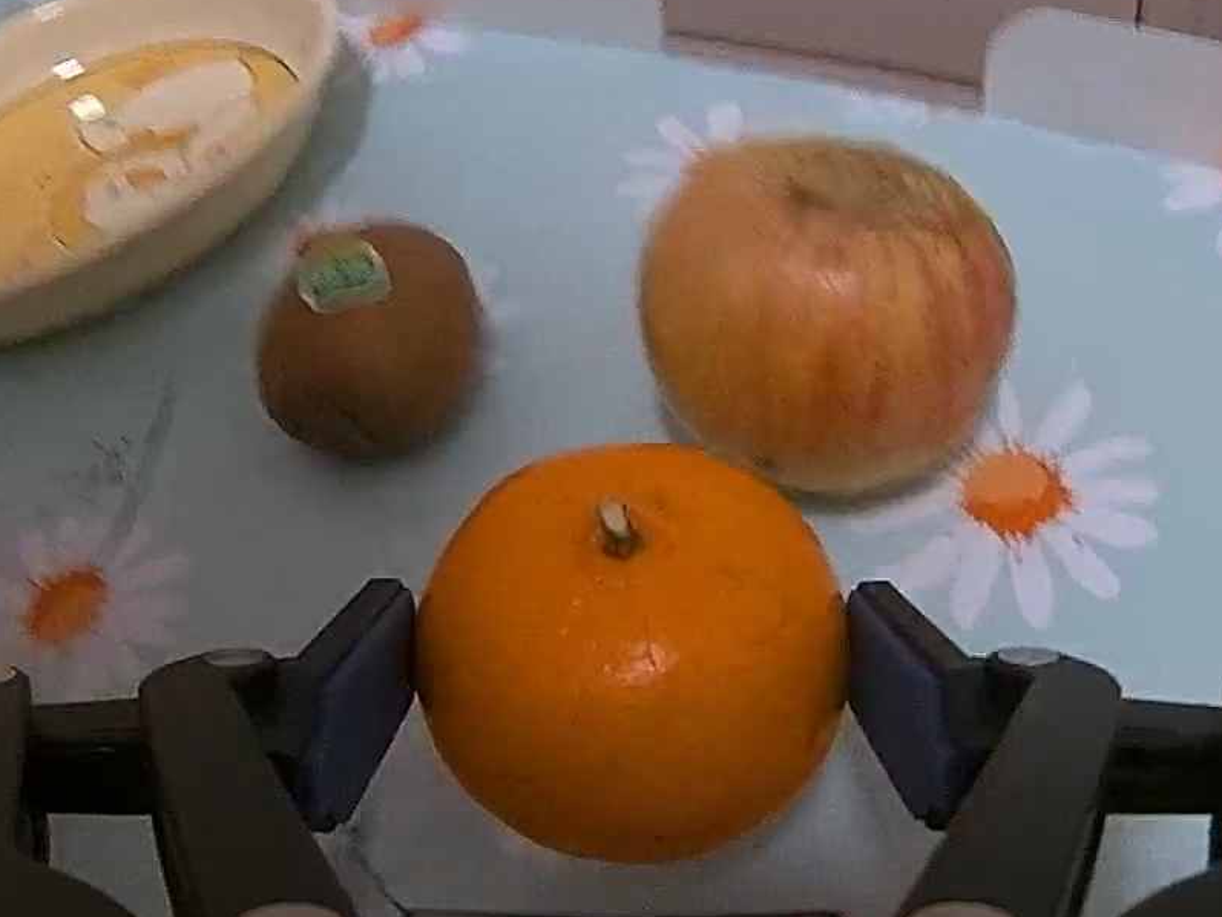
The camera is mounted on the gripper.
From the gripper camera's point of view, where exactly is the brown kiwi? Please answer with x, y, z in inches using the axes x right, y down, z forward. (-2.1, 0.1, 9.4)
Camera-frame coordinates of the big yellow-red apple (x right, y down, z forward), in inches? (1.4, -0.1, 7.6)
